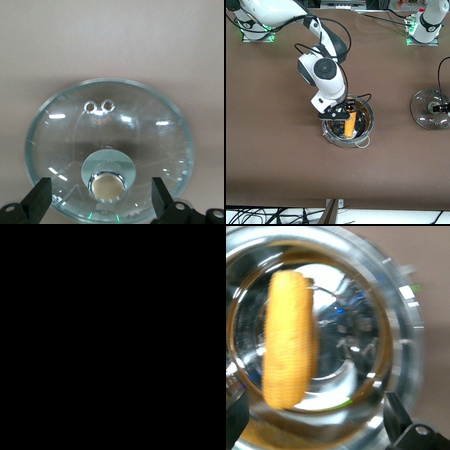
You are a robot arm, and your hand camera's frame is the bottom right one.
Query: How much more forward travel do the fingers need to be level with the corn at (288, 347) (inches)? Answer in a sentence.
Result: Only counting the approach direction, the corn at (288, 347) is forward of the fingertip plane by 2.1 inches.
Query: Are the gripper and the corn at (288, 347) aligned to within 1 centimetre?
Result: No
